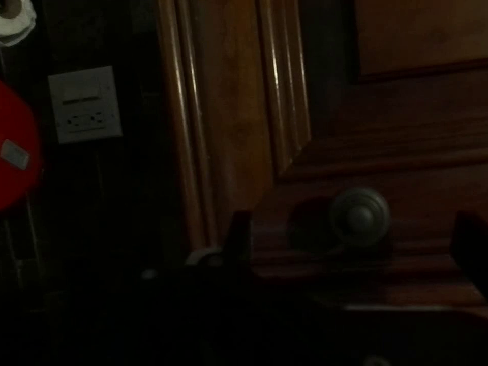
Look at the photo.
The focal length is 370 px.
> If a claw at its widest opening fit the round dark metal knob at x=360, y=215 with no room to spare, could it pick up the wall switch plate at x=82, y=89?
no
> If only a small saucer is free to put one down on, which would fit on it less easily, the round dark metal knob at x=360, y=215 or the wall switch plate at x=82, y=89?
the wall switch plate
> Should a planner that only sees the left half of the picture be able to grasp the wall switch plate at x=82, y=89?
yes
